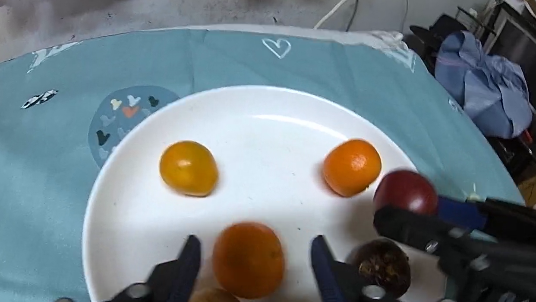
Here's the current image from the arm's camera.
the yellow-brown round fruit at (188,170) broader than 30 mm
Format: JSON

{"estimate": true}

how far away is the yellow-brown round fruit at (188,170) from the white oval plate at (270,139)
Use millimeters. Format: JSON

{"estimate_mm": 89}

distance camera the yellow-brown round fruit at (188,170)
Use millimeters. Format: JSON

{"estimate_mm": 169}

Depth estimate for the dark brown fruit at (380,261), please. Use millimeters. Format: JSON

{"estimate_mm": 150}

